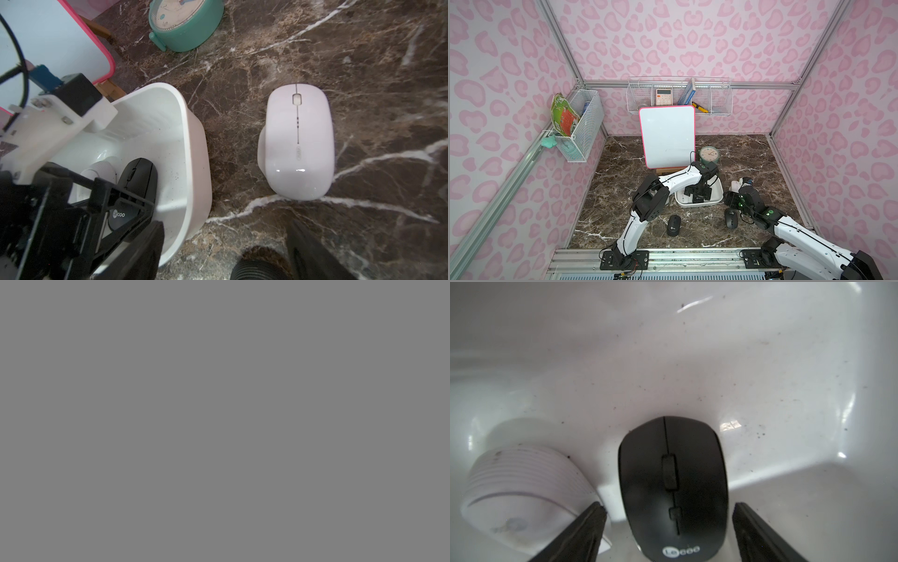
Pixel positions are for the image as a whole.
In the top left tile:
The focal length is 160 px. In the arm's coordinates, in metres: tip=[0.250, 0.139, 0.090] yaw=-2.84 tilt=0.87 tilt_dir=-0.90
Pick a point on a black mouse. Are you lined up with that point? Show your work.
Black mouse: at (140, 179)
Spot straight below the gripper: (252, 216)
Offset right in the image ≈ -0.143 m
Offset up in the image ≈ 0.039 m
Image right, in the arm's axes = (cos(yaw), sin(yaw)) = (cos(-2.84), sin(-2.84)) = (-0.955, -0.297)
Image up, in the arm's axes = (-sin(yaw), cos(yaw)) = (0.297, -0.955)
Move = offset right × image right + offset up × image up = -0.143 × (-0.955, -0.297) + 0.039 × (0.297, -0.955) = (0.148, 0.005) m
Goal = tip + move = (0.250, 0.139) + (0.148, 0.005) = (0.398, 0.144) m
Length of the move = √(0.148² + 0.005²) = 0.148 m
Lined up (within 0.02 m)? 0.148 ≥ 0.02, so no
